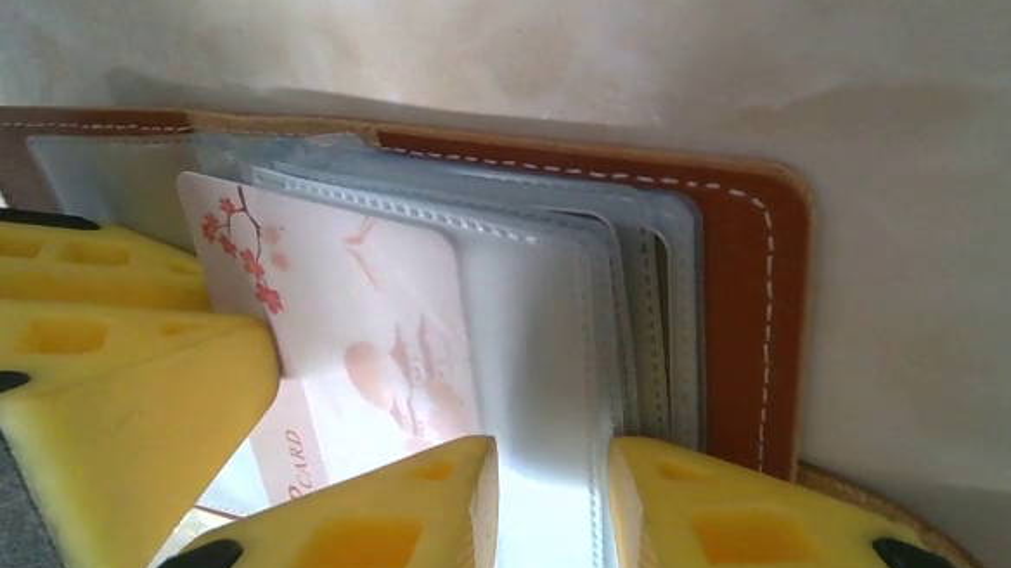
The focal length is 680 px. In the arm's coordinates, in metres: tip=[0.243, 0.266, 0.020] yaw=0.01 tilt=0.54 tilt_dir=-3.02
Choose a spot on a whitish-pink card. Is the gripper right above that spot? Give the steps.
Whitish-pink card: at (355, 290)
Spot straight below the gripper: (558, 467)
Gap right in the picture ≈ -0.030 m
Gap up in the picture ≈ 0.021 m
Picture right, in the arm's axes = (cos(yaw), sin(yaw)) = (cos(0.01), sin(0.01)) = (1.000, 0.010)
Picture up, in the arm's axes = (-sin(yaw), cos(yaw)) = (-0.010, 1.000)
Move = gap right × picture right + gap up × picture up = -0.030 × (1.000, 0.010) + 0.021 × (-0.010, 1.000) = (-0.030, 0.021) m
Goal = tip + move = (0.243, 0.266) + (-0.030, 0.021) = (0.213, 0.287) m
Length of the move = √((-0.030)² + 0.021²) = 0.037 m
Lined up (within 0.02 m)? 0.037 ≥ 0.02, so no
